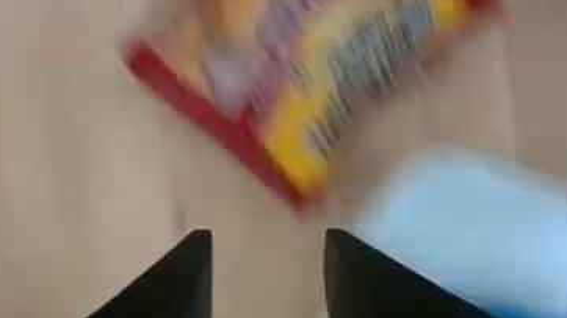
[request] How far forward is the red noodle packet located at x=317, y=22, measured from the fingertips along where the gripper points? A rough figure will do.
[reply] 15 centimeters
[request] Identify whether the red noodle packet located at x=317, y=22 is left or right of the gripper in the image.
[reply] right
